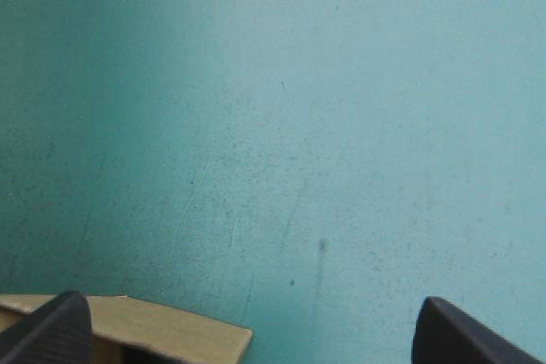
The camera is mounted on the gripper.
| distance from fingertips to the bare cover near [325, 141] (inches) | 11.6 |
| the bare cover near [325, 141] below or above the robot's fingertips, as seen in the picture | above |
